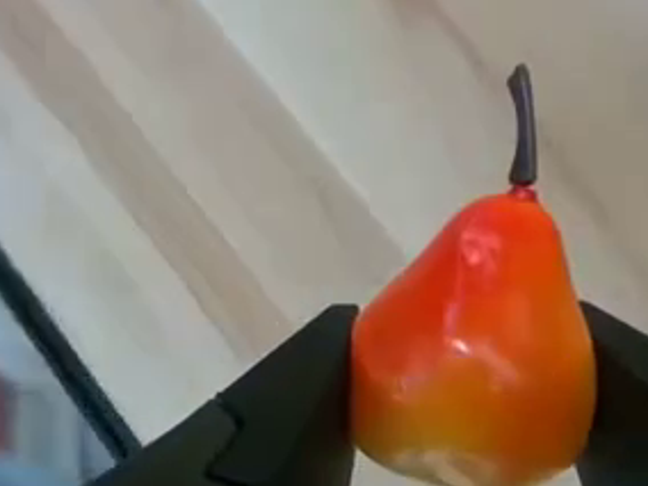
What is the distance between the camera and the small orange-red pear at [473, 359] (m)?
around 0.080 m
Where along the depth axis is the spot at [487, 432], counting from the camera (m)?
around 0.080 m
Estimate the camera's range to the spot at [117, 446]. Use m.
around 0.267 m
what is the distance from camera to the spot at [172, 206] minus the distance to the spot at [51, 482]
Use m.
around -0.077 m
